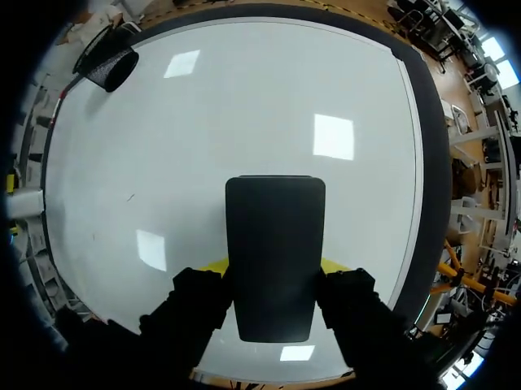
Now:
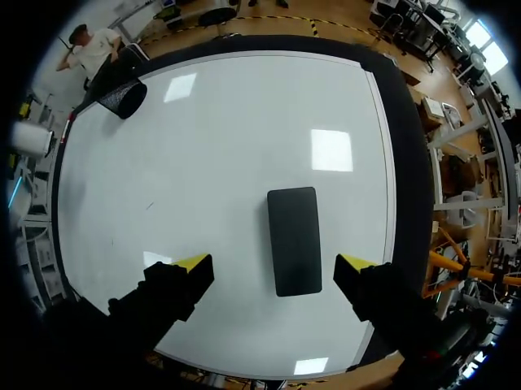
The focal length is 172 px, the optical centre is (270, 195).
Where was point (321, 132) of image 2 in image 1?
[346, 118]
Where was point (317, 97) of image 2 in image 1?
[342, 75]
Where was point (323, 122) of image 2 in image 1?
[349, 106]
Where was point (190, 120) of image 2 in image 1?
[183, 92]
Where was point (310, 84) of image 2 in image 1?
[335, 60]
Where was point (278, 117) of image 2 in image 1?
[295, 93]
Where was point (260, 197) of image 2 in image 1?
hidden
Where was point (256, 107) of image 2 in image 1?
[267, 79]
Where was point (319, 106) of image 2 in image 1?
[345, 87]
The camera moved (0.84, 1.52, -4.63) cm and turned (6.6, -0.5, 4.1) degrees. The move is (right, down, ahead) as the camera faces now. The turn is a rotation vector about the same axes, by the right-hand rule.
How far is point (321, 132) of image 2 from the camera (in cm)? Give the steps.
Match in image 1: (346, 118)
Lens distortion: too large to triangulate
Estimated depth ~ 20.3 cm
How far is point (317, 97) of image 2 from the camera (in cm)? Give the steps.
Match in image 1: (342, 75)
Lens distortion: too large to triangulate
Estimated depth ~ 20.8 cm
